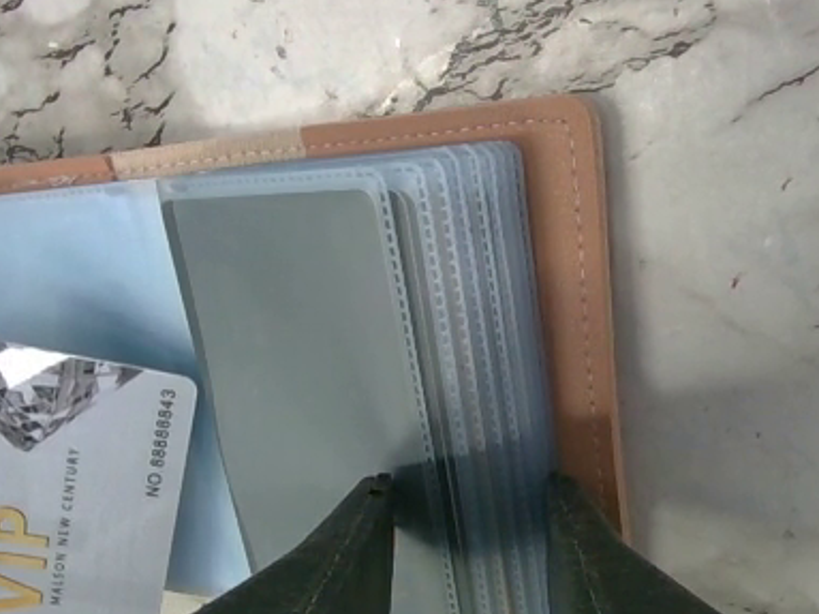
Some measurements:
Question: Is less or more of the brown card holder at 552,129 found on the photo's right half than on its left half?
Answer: more

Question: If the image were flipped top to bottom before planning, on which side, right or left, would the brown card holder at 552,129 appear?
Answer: right

